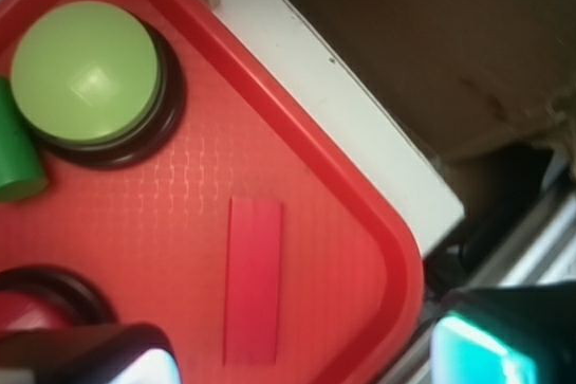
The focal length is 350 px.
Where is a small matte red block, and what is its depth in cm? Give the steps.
Pixel: (255, 226)
Opposite edges: (249, 363), (255, 199)
Span in the image = √((255 - 249)² + (363 - 199)²) = 164 px
Actual span ≈ 9.8 cm
Depth = focal length × actual span / span in the image = 350 × 9.8 / 164 = 20.9 cm
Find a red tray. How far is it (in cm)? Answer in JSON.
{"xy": [142, 229], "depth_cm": 20.1}
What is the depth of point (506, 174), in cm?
23.4
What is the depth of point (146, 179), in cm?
20.2
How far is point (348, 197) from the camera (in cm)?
21.2
